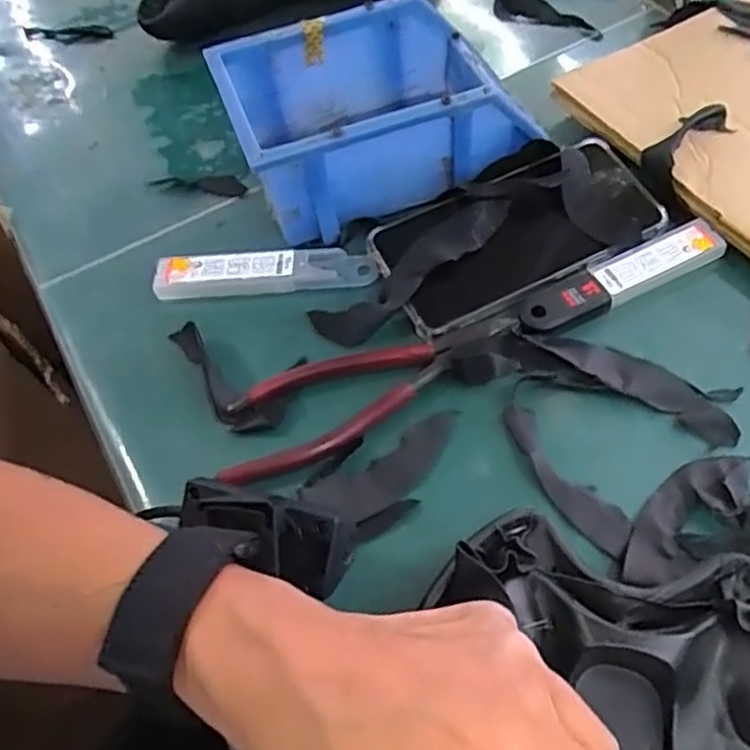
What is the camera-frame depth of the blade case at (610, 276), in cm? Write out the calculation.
Edge pixels: (521, 324), (719, 235)
Real span parallel to the image plane ≈ 12.2 cm
Span in the image = sqrt((719 - 521)^2 + (324 - 235)^2) = 217 px
Focal length ≈ 710 px
Depth = focal length * real span / span in the image = 710 * 12.2 / 217 = 39.9 cm
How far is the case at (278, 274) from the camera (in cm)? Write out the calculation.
Edge pixels: (152, 281), (375, 267)
Real span parallel to the image plane ≈ 13.3 cm
Span in the image = sqrt((375 - 152)^2 + (281 - 267)^2) = 223 px
Depth = focal length * real span / span in the image = 710 * 13.3 / 223 = 42.3 cm
